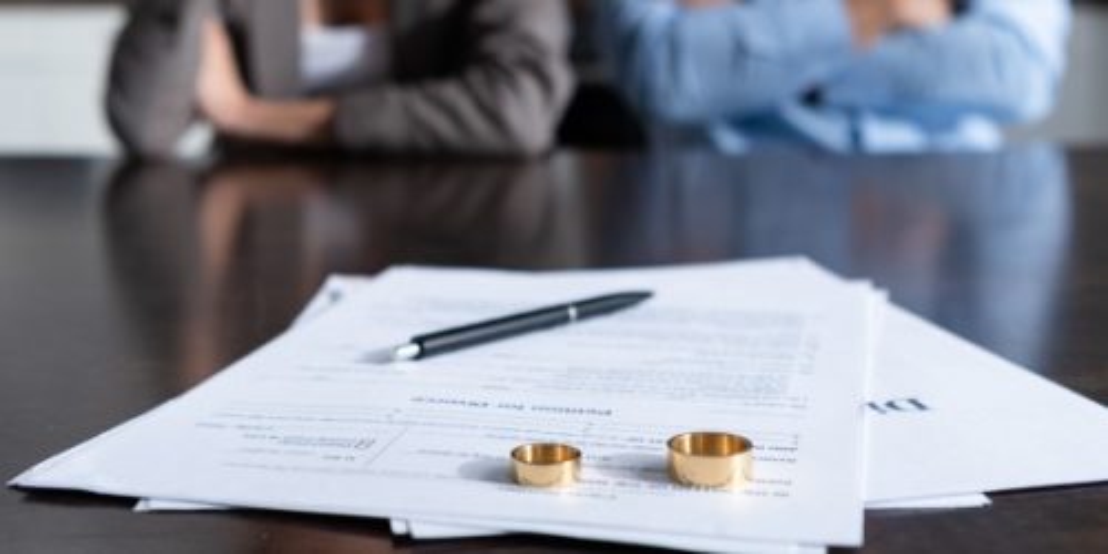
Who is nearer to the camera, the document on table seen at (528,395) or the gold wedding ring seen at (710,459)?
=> the gold wedding ring
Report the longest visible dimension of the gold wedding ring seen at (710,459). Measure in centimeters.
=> about 2.1 cm
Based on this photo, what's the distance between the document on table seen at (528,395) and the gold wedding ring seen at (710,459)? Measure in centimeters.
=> about 9.9 cm
